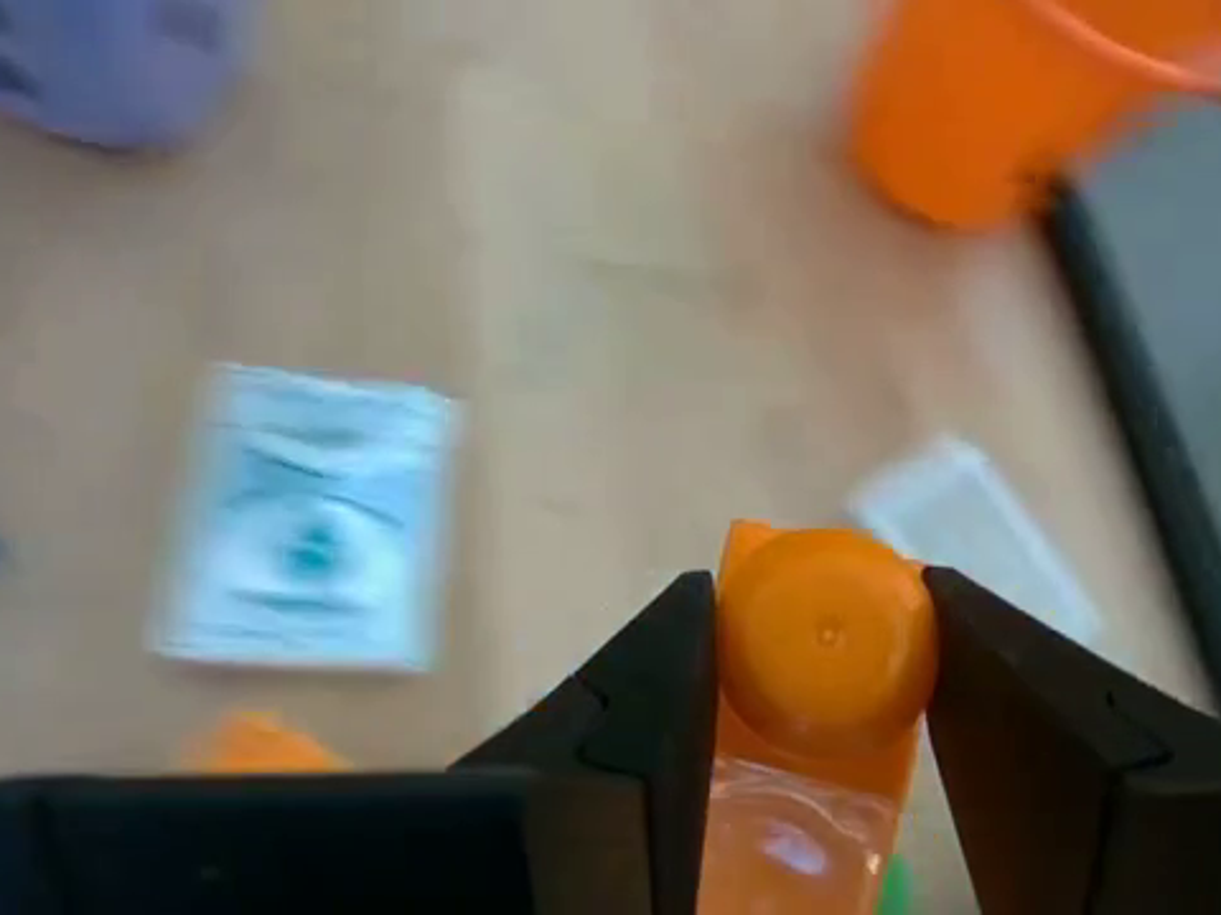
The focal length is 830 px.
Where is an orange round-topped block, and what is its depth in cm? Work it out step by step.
Pixel: (827, 649)
Opposite edges: (826, 532), (826, 753)
Size in the image = 753 - 532 = 221 px
Actual size ~ 2.5 cm
Depth = focal length * actual size / size in the image = 830 * 2.5 / 221 = 9.4 cm
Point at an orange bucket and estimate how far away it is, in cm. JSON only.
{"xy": [1003, 85], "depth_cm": 32.6}
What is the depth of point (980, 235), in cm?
43.1
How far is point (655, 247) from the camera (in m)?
0.35
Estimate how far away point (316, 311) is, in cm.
28.9
